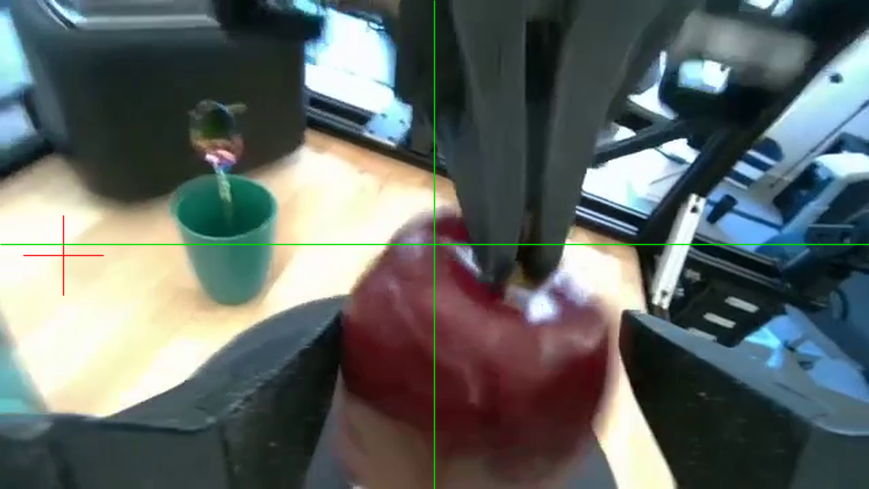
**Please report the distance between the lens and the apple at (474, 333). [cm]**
Close to 9.0 cm.

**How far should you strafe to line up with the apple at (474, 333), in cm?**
Something like 0.3 cm left.

